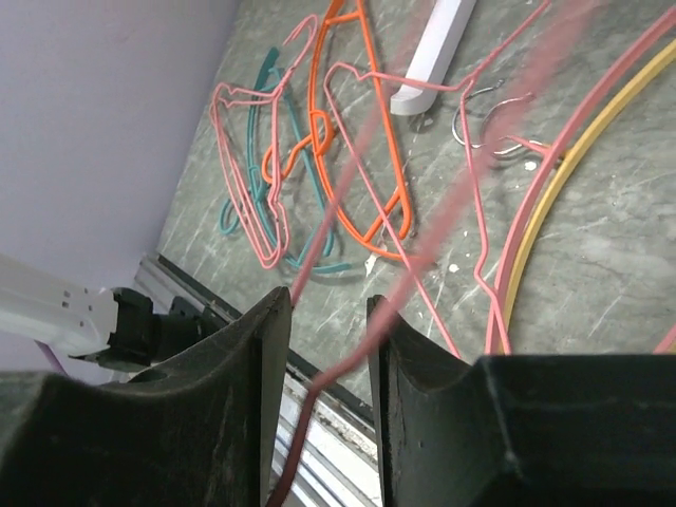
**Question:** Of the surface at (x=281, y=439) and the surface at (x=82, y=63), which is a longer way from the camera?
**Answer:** The surface at (x=82, y=63) is farther.

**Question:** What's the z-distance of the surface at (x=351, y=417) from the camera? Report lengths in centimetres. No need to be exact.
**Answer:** That's 37 cm.

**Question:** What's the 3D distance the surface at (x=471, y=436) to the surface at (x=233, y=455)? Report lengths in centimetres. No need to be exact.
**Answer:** Approximately 5 cm.

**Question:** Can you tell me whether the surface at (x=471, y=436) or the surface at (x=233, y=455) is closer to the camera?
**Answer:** The surface at (x=471, y=436), I think.

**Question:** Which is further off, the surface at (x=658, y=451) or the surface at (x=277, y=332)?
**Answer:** My answer is the surface at (x=277, y=332).

